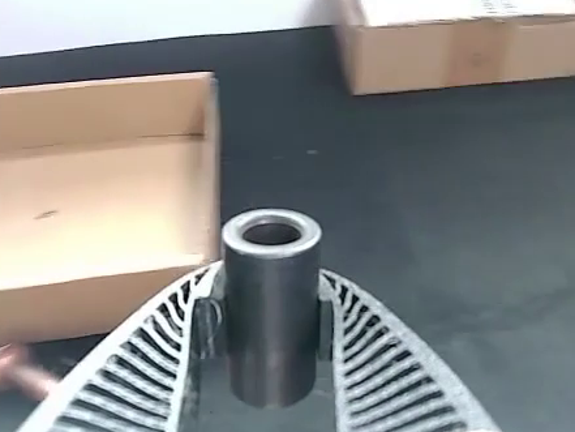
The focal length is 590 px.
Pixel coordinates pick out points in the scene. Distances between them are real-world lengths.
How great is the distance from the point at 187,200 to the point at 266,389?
20.6 cm

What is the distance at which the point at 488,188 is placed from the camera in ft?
1.052

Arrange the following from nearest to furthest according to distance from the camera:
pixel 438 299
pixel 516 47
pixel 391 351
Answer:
1. pixel 391 351
2. pixel 438 299
3. pixel 516 47

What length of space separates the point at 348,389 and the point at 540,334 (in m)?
0.189

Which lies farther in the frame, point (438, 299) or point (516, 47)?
point (516, 47)

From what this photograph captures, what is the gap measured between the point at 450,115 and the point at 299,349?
280mm

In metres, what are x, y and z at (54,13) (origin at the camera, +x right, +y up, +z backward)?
(-0.181, 0.157, -0.453)

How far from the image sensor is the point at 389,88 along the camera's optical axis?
38.2cm

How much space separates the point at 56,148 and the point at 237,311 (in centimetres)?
28.3

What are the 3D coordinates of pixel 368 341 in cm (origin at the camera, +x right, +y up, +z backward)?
(1.4, -2.2, -10.6)

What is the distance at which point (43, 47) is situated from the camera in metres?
0.471

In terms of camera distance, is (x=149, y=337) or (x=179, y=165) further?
(x=179, y=165)

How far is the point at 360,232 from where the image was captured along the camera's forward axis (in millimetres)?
303

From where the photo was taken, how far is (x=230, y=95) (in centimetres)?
41.1

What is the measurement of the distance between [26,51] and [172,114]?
198mm

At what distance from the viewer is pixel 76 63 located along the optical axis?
45.8 centimetres

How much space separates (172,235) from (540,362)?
7.03 inches

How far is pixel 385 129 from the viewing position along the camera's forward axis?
0.363m

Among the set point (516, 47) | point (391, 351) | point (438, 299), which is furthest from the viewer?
point (516, 47)

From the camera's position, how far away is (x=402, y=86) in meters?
0.383

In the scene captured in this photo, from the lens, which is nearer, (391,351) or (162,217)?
(391,351)

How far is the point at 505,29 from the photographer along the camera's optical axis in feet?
1.217

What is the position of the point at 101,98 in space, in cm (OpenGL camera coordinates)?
(-10.8, 6.8, -34.0)
